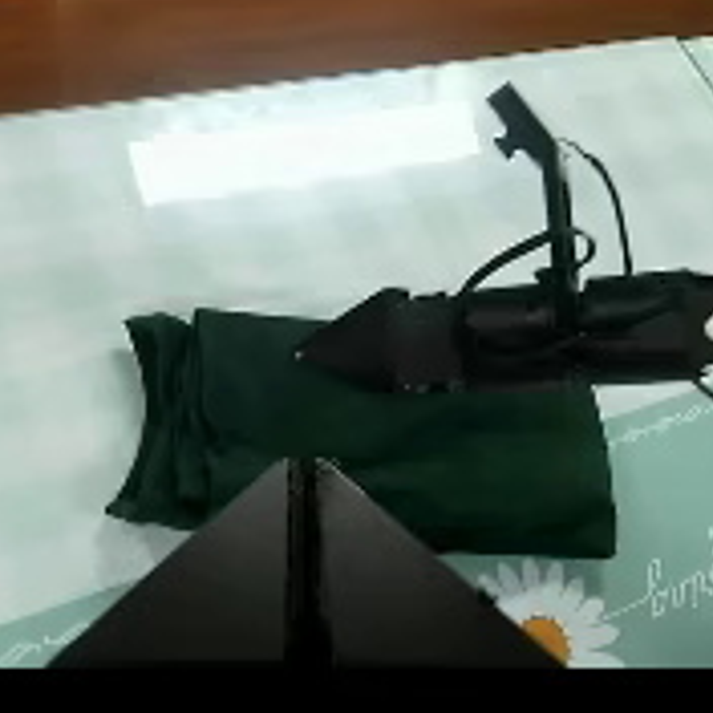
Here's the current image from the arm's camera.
<question>is the spot at [451, 350] closer than 0.36 m to the camera
(Y/N)</question>
<answer>N</answer>
<question>Check whether the distance from the camera to the spot at [257, 305] is below 2 m. (Y/N)</question>
<answer>Y</answer>
<question>0.8 m: is the spot at [200, 455] farther than that from the camera? (Y/N)</question>
<answer>N</answer>
